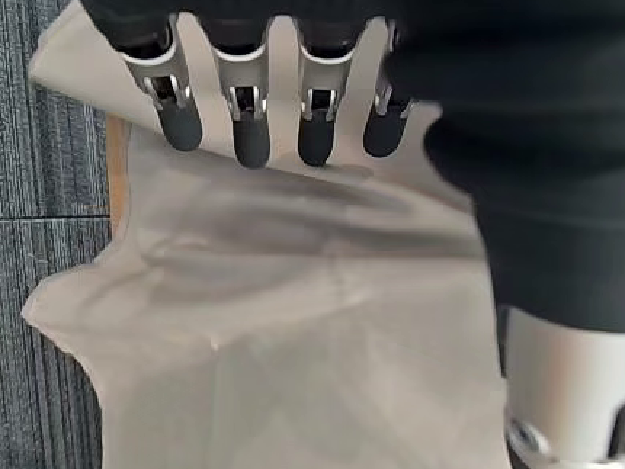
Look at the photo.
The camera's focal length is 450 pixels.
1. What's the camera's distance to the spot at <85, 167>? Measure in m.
The camera is 0.542 meters from the spot at <85, 167>.
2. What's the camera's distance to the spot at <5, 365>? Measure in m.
The camera is 0.486 meters from the spot at <5, 365>.
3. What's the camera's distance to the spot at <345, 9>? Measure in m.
The camera is 0.069 meters from the spot at <345, 9>.
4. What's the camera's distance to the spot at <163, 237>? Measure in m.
The camera is 0.237 meters from the spot at <163, 237>.
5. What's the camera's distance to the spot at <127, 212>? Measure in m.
The camera is 0.270 meters from the spot at <127, 212>.
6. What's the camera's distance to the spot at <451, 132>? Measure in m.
The camera is 0.063 meters from the spot at <451, 132>.
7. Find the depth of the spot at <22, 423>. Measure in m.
0.493 meters or so.
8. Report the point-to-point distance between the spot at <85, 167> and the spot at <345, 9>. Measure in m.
Just about 0.548 meters.
